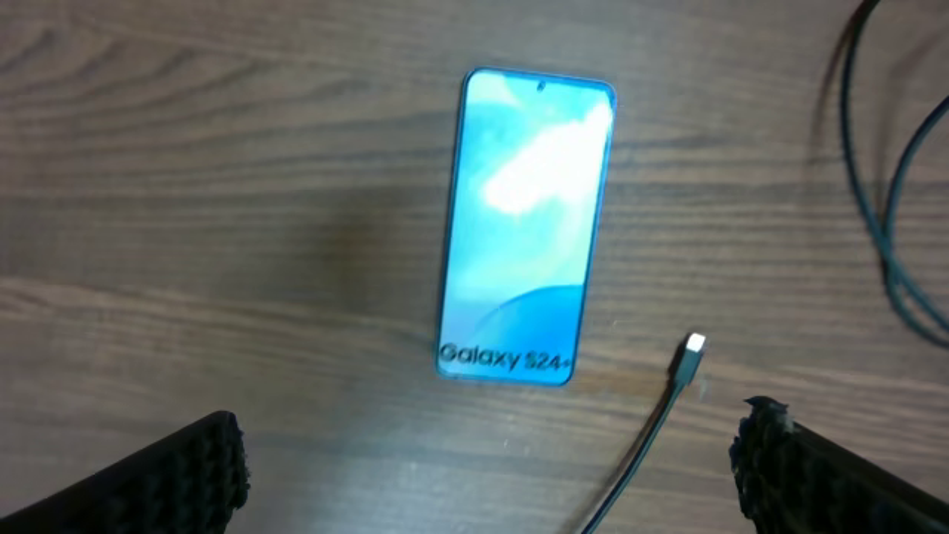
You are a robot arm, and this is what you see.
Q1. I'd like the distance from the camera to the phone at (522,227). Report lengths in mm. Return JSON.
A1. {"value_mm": 246}

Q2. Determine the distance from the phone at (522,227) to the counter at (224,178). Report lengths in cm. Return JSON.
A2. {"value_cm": 15.2}

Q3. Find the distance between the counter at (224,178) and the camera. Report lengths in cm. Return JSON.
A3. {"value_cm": 24.1}

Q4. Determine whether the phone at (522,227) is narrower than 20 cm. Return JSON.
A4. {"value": true}

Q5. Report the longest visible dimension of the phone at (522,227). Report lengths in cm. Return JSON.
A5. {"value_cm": 15.8}

